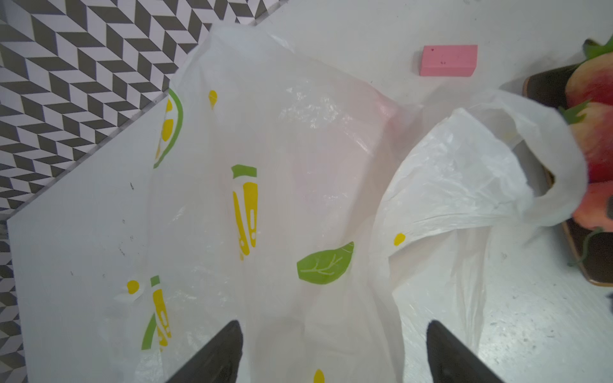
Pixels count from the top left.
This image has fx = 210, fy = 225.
Which one's further back, the surface at x=124, y=285 or the pink block at x=447, y=61? -> surface at x=124, y=285
How long would a straight line from the dark tray at x=543, y=86 to the pink block at x=447, y=61 be? Use cm. Just the number. -> 10.2
Estimate the real-world distance between the surface at x=122, y=89 and the surface at x=124, y=285. Use cm. Just the number. -> 29.4
